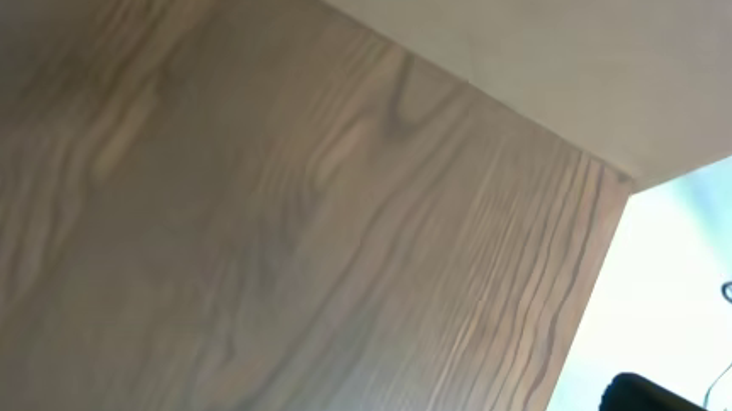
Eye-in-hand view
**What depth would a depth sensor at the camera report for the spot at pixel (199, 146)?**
Approx. 49.9 cm.

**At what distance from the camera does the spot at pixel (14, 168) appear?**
Approx. 45.3 cm.

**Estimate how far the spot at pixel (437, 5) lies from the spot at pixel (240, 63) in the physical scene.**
Approx. 19.0 cm.

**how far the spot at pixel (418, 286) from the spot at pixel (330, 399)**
Approx. 13.0 cm.

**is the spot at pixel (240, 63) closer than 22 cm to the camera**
No.

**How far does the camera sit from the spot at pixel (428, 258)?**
Approx. 52.5 cm.

